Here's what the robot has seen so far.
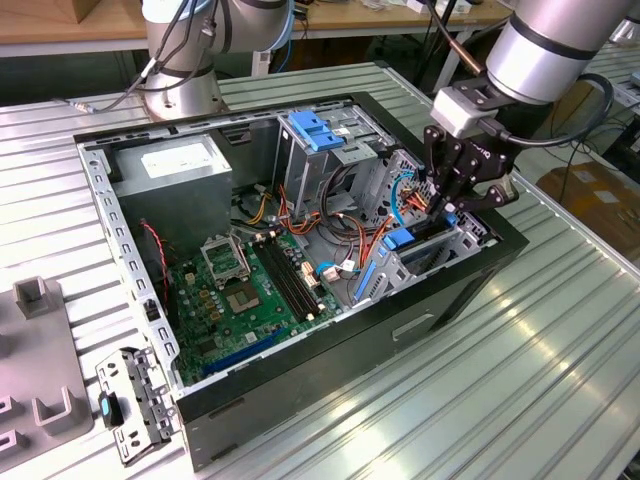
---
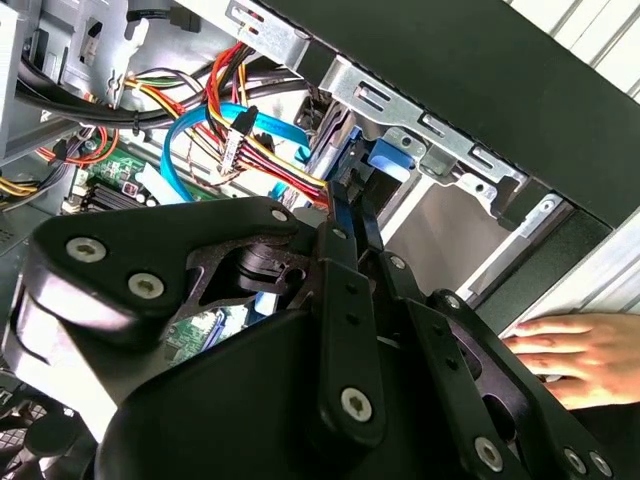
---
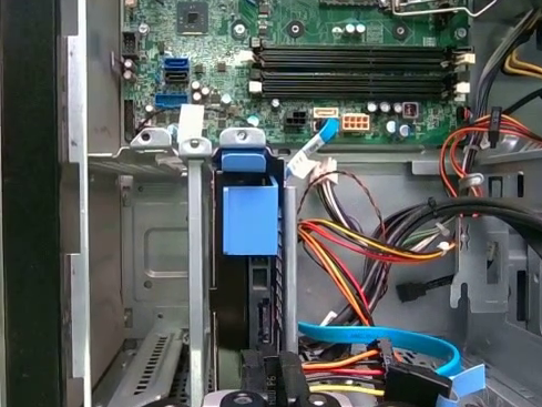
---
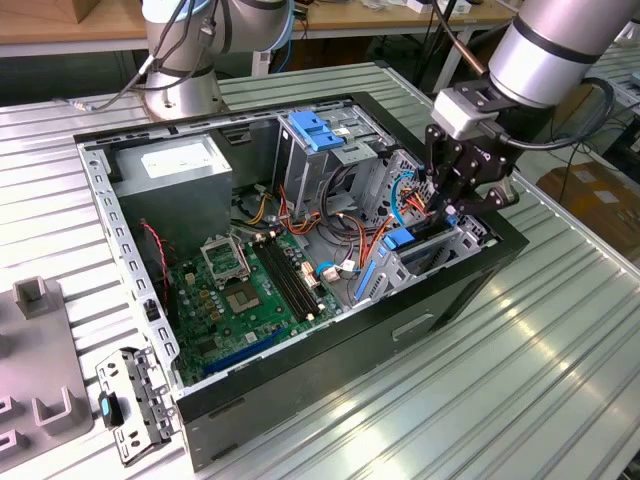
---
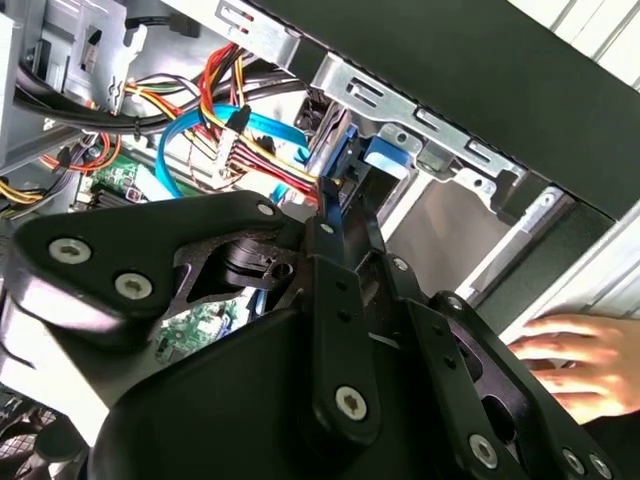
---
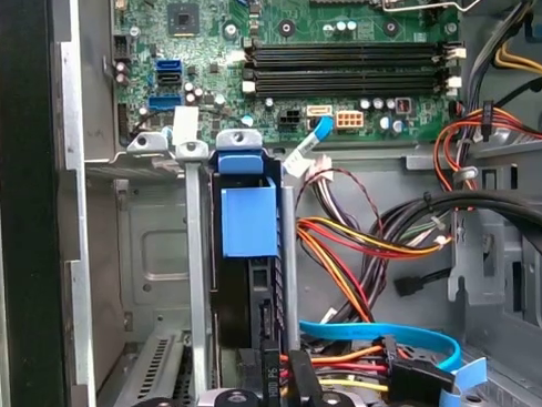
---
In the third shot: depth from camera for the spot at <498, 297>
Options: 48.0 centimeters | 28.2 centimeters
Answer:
28.2 centimeters
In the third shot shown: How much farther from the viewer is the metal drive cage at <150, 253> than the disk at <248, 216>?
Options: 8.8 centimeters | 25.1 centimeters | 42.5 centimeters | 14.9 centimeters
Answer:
14.9 centimeters
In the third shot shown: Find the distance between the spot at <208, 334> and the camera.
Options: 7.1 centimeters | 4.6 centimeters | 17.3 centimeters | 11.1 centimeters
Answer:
17.3 centimeters
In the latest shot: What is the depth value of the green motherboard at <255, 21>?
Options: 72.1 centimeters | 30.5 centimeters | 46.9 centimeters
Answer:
30.5 centimeters
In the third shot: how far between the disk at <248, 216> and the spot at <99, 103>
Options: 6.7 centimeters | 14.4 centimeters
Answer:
14.4 centimeters
